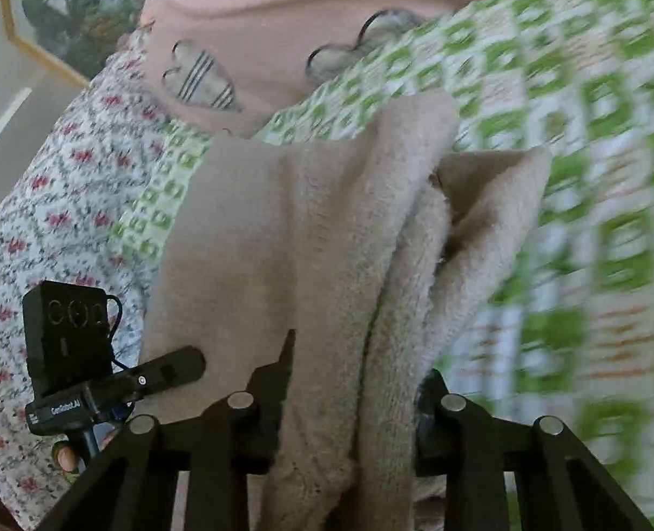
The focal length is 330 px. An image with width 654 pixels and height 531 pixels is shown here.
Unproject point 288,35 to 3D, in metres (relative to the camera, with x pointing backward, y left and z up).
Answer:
(-0.371, 0.057, 0.310)

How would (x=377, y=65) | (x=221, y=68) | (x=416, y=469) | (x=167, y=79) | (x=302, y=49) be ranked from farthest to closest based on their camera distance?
(x=167, y=79), (x=221, y=68), (x=302, y=49), (x=377, y=65), (x=416, y=469)

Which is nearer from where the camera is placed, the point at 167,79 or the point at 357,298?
the point at 357,298

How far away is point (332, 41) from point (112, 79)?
2.024 feet

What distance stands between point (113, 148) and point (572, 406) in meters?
0.824

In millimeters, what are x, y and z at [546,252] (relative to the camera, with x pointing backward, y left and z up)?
(-154, -119, 6)

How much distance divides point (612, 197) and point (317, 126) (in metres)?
0.370

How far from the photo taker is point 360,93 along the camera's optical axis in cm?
35.3

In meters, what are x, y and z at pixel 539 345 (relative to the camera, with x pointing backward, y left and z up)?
(-0.137, -0.105, -0.041)

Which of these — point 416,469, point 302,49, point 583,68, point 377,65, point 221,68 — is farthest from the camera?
point 221,68

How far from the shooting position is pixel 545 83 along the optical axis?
6.67 inches

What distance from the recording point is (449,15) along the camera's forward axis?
0.257 m

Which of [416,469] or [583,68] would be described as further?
[583,68]

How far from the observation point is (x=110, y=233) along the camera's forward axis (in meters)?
0.630

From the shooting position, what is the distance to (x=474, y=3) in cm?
23.3

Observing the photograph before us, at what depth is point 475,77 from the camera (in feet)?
0.735

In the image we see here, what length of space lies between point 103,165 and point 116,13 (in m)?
0.568

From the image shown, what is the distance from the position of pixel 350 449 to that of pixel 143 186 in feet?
2.581

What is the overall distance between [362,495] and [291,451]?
0.82 inches

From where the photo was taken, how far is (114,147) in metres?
0.597

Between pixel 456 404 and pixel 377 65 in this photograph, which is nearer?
pixel 456 404

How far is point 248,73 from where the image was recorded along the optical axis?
0.472 meters

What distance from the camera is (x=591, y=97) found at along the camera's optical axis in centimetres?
13.8
